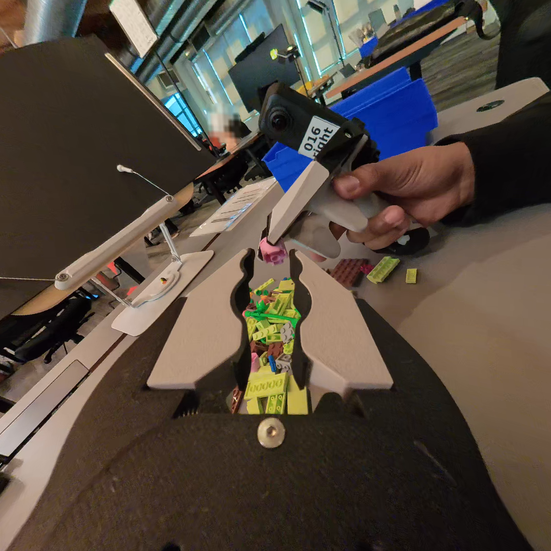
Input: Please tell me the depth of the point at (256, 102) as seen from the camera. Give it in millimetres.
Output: 4536 mm
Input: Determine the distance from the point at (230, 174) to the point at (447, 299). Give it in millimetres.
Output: 2839 mm
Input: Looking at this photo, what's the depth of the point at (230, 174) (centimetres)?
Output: 267.8 cm
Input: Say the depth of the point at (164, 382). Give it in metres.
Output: 0.064 m
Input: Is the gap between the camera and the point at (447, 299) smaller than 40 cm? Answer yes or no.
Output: yes
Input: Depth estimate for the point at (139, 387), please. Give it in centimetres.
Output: 6.3 cm
